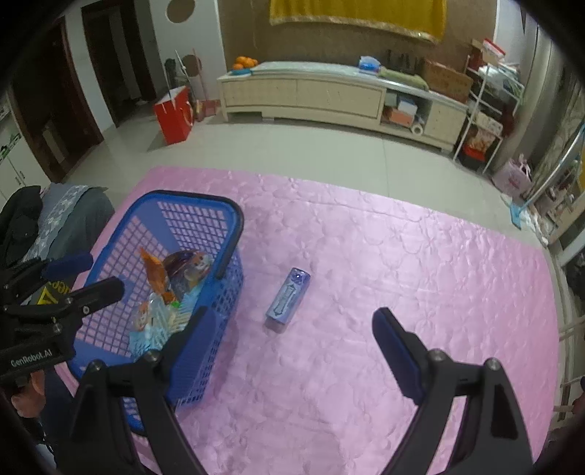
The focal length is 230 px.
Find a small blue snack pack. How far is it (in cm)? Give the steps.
Location: (287, 300)
Opposite edges: (271, 329), (304, 270)
Span in the image = √((304 - 271)² + (329 - 270)²) = 68 px
Actual span ≈ 8.9 cm
Distance = focal length · actual span / span in the image = 230 · 8.9 / 68 = 30.1 cm
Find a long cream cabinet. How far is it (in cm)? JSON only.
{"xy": [329, 95], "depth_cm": 114.6}
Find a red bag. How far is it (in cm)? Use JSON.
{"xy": [174, 115], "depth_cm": 116.7}
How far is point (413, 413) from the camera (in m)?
0.197
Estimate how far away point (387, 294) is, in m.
0.293
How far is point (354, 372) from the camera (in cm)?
23.8
